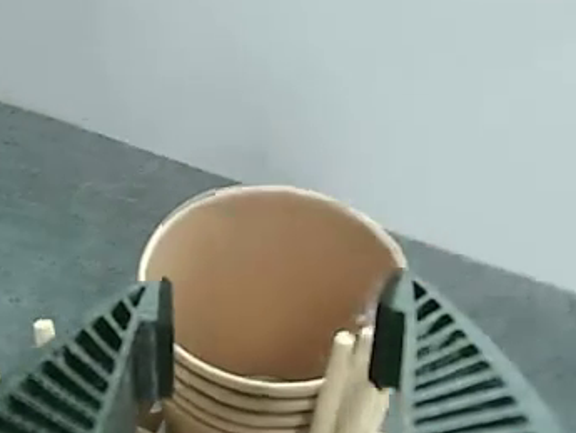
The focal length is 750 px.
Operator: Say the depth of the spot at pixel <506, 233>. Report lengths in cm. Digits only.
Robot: 50.0
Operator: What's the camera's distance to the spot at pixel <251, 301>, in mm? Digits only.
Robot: 259
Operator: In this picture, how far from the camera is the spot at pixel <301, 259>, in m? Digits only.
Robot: 0.246
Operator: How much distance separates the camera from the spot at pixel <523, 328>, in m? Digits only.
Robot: 0.464
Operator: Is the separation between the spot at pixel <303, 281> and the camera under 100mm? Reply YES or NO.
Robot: NO
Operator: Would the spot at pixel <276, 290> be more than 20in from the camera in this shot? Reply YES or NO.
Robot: NO
